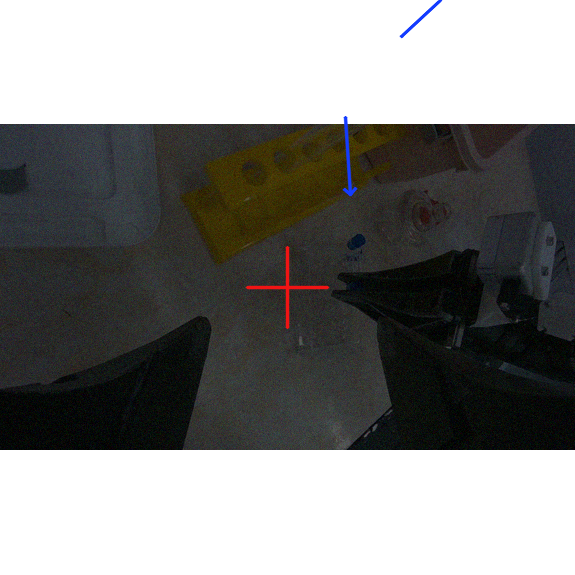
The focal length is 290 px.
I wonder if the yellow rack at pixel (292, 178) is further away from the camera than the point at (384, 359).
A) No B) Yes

B

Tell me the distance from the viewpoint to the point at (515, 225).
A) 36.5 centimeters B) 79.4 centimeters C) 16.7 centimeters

C

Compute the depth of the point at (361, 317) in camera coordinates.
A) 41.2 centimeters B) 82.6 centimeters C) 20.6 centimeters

A

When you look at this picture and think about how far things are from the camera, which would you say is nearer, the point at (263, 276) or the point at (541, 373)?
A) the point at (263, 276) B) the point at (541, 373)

B

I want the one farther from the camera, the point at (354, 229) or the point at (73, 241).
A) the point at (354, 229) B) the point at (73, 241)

A

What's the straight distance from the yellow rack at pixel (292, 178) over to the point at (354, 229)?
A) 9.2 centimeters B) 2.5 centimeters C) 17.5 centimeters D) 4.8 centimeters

C

